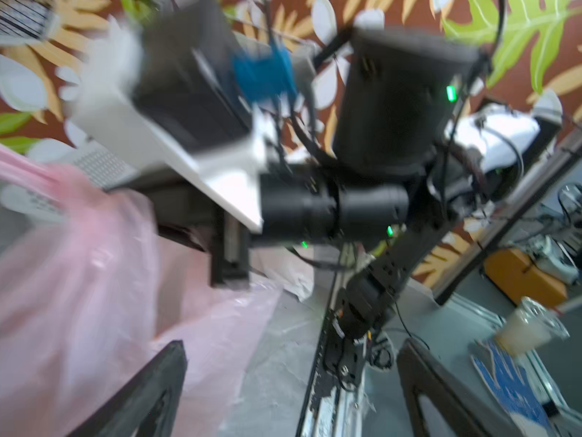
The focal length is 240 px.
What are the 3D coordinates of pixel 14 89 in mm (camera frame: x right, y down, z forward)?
(-548, -240, 482)

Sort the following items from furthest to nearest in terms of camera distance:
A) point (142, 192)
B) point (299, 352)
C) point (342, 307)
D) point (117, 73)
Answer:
point (342, 307)
point (299, 352)
point (142, 192)
point (117, 73)

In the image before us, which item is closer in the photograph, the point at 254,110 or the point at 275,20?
the point at 254,110

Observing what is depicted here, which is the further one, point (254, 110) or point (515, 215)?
point (515, 215)

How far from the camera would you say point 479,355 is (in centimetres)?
59.1

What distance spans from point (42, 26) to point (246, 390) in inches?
23.87

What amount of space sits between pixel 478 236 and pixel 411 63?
2.247 feet

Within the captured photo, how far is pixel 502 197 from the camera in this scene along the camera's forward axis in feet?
1.11

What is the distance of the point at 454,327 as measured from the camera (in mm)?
641

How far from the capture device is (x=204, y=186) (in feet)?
0.31

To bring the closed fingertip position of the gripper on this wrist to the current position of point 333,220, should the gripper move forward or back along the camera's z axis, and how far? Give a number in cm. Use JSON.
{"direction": "forward", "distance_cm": 6.0}

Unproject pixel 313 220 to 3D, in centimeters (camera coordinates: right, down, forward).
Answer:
(1.4, 0.1, 15.3)

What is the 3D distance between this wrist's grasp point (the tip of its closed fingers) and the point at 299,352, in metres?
0.38

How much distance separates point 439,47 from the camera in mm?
107

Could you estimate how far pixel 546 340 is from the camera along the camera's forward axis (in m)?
0.59

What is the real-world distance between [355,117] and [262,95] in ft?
0.21

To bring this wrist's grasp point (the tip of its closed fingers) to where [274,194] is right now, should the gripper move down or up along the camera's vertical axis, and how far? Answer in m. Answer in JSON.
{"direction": "up", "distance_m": 0.063}

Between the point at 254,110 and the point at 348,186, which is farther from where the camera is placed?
the point at 348,186

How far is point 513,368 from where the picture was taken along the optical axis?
0.59 m

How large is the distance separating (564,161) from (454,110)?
594mm

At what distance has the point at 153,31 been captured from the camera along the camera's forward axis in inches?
2.56

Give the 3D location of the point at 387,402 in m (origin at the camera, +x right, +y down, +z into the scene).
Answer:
(0.167, 0.299, 0.427)

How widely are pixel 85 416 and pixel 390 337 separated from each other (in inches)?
21.80

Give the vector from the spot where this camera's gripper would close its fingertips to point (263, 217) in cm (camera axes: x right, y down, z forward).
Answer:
(-1.6, -5.0, 5.0)

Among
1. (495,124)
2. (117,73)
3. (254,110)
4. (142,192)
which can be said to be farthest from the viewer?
(495,124)

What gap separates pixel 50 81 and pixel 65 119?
0.279 ft

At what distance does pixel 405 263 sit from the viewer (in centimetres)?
39.9
